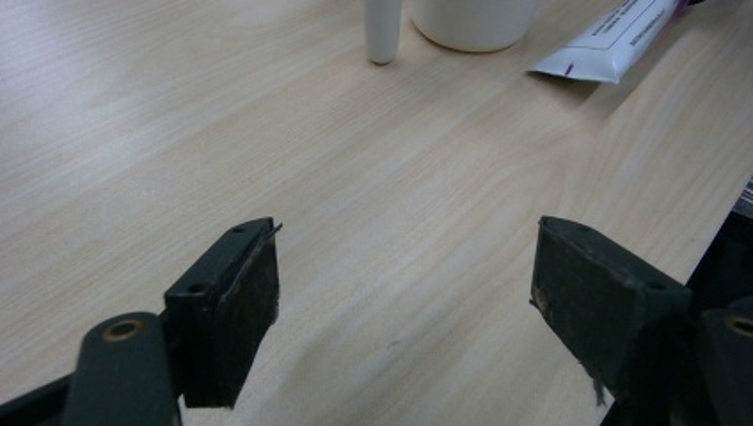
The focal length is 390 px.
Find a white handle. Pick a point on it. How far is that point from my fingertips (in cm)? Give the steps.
Where the fingertips would meet: at (409, 238), depth ~ 11.4 cm
White handle: at (382, 48), depth ~ 20.0 cm
Forward = object depth - fingertip depth = 20.0 - 11.4 = 8.6 cm
Right of the fingertips ~ -0.6 cm
Down from the fingertips ~ -9.3 cm
Distance = sqrt(forward**2 + right**2 + down**2) = sqrt(8.6**2 + (-0.6)**2 + (-9.3)**2) = 12.7 cm
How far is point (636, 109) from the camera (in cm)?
19.6
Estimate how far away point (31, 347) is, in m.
0.122
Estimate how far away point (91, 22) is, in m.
0.231
